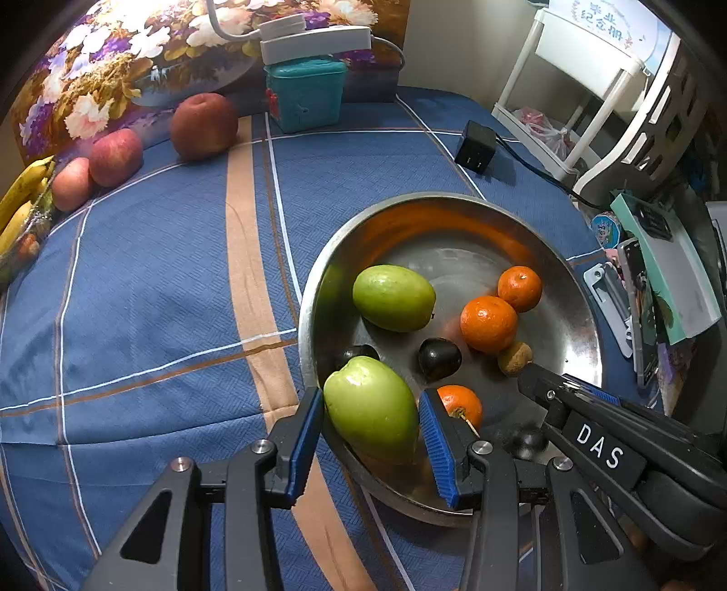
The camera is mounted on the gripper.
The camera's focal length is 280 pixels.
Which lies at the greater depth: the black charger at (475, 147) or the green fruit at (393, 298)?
The farther one is the black charger.
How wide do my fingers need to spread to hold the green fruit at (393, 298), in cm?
About 4.9 cm, judging by the image.
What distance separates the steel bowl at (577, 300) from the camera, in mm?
The steel bowl at (577, 300) sits about 189 mm away.
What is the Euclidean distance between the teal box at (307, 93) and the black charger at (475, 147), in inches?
7.4 in or so.
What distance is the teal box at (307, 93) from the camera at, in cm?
The camera is 21.6 cm from the teal box at (307, 93).
